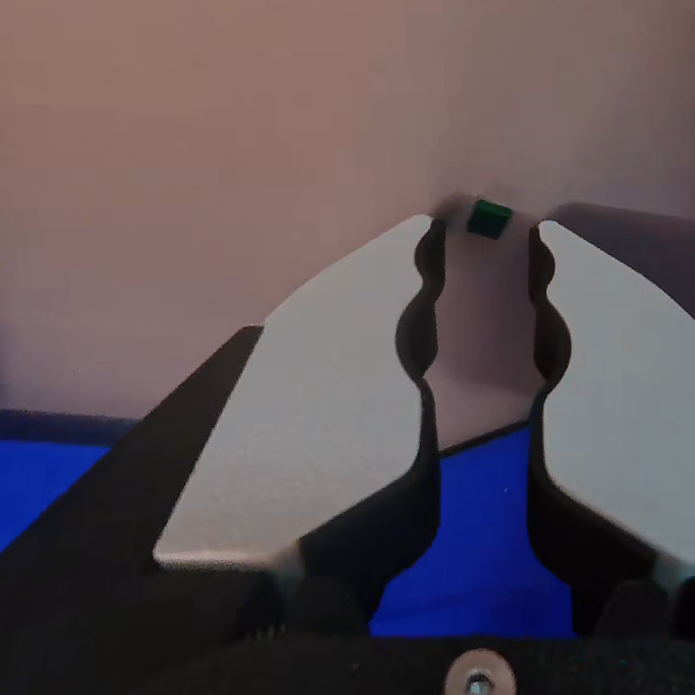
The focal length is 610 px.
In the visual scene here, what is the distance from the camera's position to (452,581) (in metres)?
0.17

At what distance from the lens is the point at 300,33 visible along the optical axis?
114 mm

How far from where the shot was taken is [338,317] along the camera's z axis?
9.9 cm

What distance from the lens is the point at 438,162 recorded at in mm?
129

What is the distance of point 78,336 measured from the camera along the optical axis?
8.07 inches
